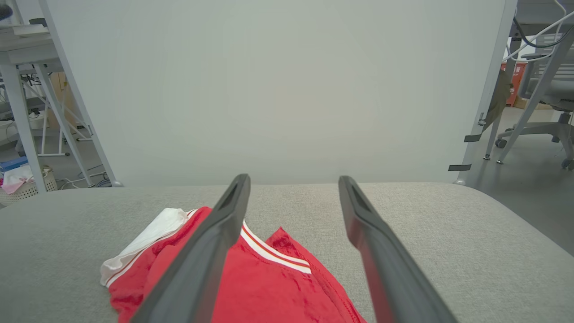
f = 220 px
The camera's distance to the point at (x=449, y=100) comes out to 579 millimeters.
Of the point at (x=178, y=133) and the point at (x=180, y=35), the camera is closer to the point at (x=180, y=35).
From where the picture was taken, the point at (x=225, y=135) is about 684 millimeters away.
